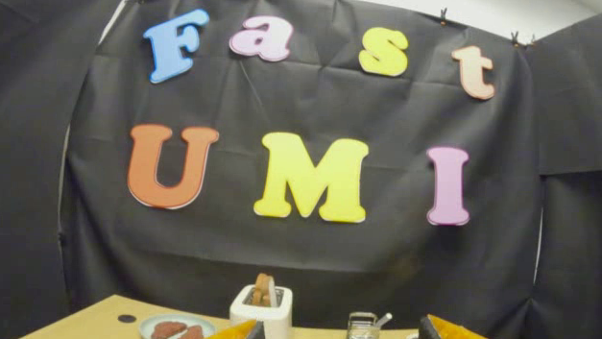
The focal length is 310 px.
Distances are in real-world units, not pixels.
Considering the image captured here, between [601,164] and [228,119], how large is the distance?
127.4 centimetres

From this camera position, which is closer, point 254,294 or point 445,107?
point 254,294

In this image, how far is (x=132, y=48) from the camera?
42.27 inches

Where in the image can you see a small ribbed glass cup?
[363,332]

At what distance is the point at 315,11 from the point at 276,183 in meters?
0.805

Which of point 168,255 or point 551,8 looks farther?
point 551,8

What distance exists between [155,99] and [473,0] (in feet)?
4.900

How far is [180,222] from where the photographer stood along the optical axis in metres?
0.944

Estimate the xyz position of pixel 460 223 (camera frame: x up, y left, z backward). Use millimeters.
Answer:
(-198, -527, -936)

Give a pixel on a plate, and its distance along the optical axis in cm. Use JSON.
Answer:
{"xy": [147, 331], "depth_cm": 61.6}

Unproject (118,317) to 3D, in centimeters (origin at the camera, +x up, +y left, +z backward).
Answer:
(-45.0, 53.9, -68.6)

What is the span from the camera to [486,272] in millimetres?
905

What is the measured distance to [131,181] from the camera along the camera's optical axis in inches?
38.23

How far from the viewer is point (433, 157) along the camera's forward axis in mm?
988

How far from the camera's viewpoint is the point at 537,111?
3.314ft

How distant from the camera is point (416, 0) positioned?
3.766 ft

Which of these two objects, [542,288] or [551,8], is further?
[551,8]

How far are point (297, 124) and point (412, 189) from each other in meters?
0.447

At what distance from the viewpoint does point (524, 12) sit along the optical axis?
1123 mm

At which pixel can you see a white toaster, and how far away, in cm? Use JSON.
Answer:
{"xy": [278, 334], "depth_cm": 55.4}
